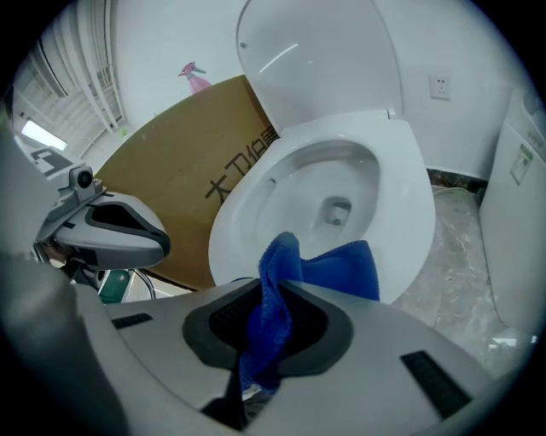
Question: What's the z-distance of the point at (247,157) from the camera?
Answer: 361 millimetres

Question: Estimate the true distance between the point at (328,190) and the point at (351,113).
Answer: 226 millimetres

Question: What's the distance to the point at (351,113) from the camera position?
Answer: 226 millimetres

Question: How far off is the point at (328,190) from whoever took this picture?
Answer: 388 millimetres

Question: Find the distance between the point at (221,196) and the camera.
Answer: 324 millimetres

Question: Say the depth of the point at (274,220).
Answer: 358 millimetres

Question: Let me know the depth of the point at (339,160).
Answer: 314 millimetres

